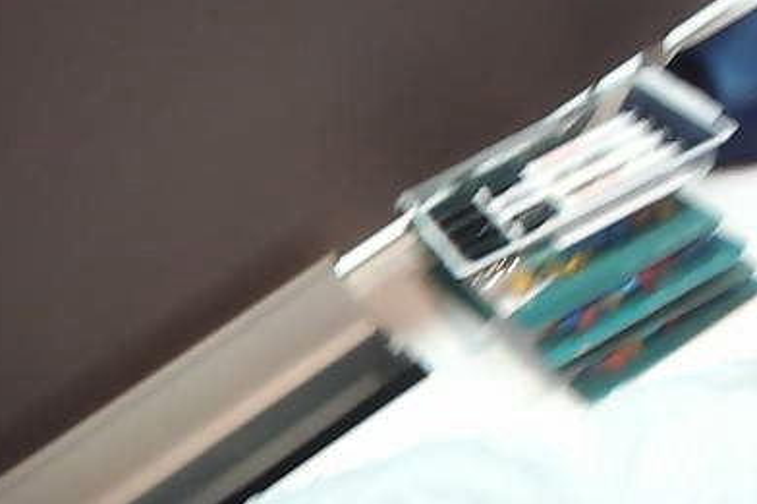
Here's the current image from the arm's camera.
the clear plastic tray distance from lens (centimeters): 50
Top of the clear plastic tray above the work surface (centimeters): 9
